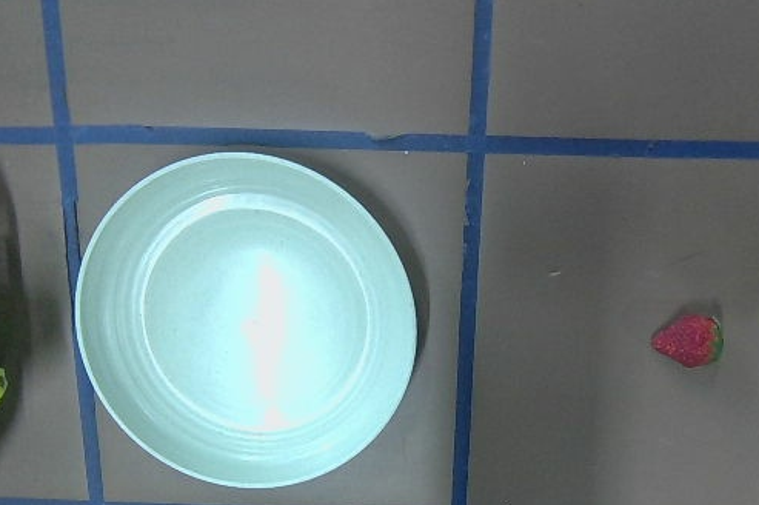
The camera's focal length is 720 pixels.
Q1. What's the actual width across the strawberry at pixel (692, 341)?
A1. 3.8 centimeters

